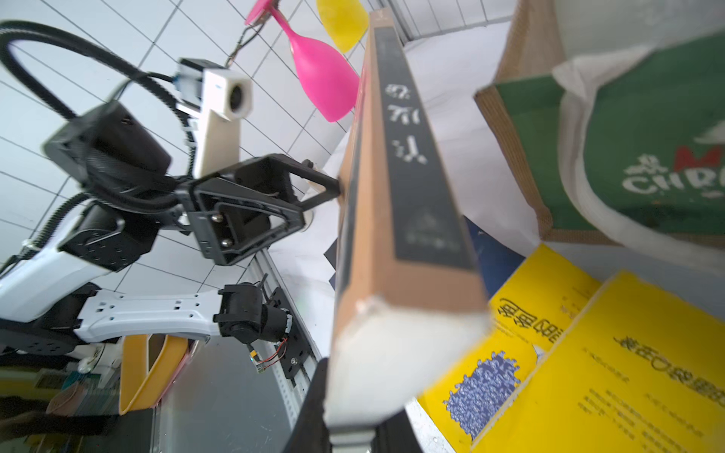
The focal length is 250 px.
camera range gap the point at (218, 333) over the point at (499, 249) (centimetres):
12
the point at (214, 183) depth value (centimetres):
19
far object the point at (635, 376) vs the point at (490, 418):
point at (490, 418)
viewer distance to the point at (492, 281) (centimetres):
30
